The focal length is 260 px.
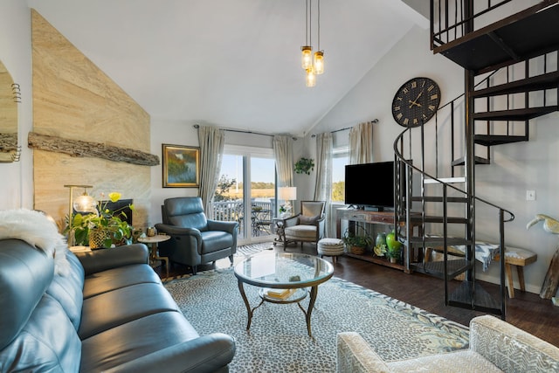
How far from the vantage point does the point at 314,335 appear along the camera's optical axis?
2078 millimetres

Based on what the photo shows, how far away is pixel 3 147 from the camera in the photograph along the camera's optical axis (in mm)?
2016

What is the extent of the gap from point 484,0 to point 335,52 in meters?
1.88

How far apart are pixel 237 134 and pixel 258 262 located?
3209 mm

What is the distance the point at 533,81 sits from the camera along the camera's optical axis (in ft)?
7.63

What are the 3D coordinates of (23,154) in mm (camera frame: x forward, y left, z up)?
(2566, 2508, 316)

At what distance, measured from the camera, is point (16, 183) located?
93.5 inches

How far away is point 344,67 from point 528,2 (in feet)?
7.46

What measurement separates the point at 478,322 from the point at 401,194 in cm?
196

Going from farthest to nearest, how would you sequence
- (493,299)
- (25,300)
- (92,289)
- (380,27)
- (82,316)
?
(380,27) → (493,299) → (92,289) → (82,316) → (25,300)

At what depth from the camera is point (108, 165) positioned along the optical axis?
3686 millimetres

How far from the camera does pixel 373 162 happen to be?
4.41 meters

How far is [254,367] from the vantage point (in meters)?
1.74

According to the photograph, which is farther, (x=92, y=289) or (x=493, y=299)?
(x=493, y=299)

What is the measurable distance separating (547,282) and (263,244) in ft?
13.5

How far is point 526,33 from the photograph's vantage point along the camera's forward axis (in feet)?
7.23

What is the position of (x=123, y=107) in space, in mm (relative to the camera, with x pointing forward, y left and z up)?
(3840, 2282, 1151)

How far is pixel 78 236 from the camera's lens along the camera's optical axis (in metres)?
2.55

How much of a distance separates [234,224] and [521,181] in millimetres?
3711

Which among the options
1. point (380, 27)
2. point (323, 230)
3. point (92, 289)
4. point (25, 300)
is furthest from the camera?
point (323, 230)

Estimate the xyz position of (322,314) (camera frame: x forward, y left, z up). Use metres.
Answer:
(2.41, -0.40, -1.17)

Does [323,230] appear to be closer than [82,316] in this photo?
No

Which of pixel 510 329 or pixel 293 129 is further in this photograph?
pixel 293 129
